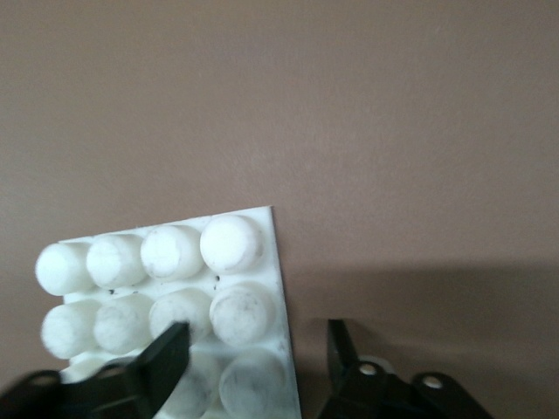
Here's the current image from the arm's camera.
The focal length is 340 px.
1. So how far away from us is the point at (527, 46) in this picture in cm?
15.0
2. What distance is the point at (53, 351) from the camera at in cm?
17.2
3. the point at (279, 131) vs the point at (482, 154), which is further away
point at (279, 131)
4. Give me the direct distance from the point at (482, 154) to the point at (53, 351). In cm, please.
23.1
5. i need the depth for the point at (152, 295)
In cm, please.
18.0
